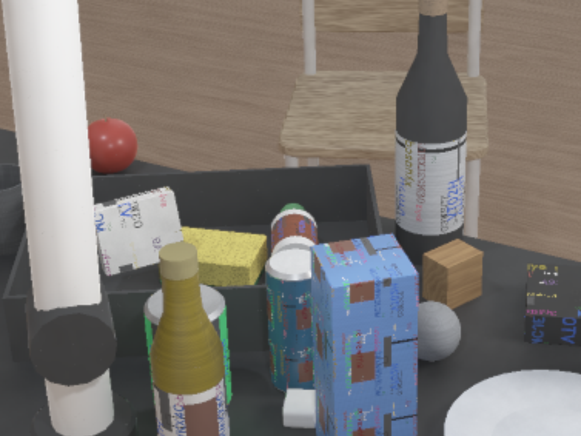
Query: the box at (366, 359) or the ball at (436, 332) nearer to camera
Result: The box
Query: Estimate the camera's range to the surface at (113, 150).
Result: 158.4 cm
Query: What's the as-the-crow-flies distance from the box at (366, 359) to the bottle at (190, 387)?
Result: 14.3 cm
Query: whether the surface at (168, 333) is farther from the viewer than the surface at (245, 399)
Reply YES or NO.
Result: NO
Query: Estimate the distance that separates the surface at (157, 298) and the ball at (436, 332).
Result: 26.8 cm
